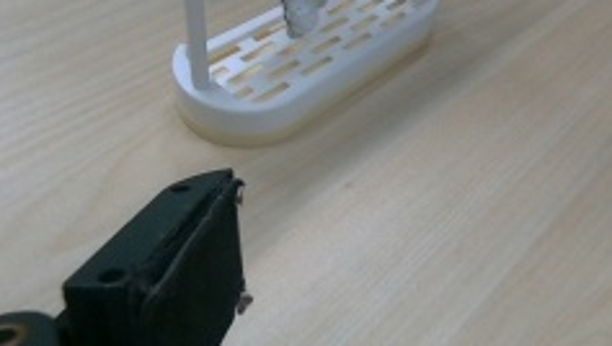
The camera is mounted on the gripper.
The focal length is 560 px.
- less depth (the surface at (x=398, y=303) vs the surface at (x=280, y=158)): the surface at (x=398, y=303)
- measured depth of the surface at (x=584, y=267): 232 millimeters
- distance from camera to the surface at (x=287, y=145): 268 millimeters
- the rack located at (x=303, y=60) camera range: 291 millimeters
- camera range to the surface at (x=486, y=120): 287 millimeters
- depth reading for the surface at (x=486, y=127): 283 millimeters
